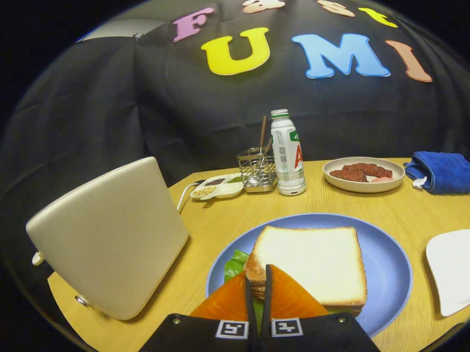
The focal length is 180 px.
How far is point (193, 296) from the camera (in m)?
0.18
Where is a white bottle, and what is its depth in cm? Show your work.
Pixel: (287, 154)
Opposite edges: (273, 154), (301, 150)
Apparent size = sqrt((301 - 273)^2 + (154 - 150)^2) = 28 px
True size: about 6.0 cm
Distance = focal length * true size / apparent size = 180 * 6.0 / 28 = 38.6 cm
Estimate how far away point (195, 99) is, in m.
0.69
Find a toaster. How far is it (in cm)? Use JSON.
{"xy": [111, 244], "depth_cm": 13.9}
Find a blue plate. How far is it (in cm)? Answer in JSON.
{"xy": [389, 266], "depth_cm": 14.9}
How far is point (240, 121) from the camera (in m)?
0.69
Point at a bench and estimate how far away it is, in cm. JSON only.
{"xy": [415, 213], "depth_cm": 24.0}
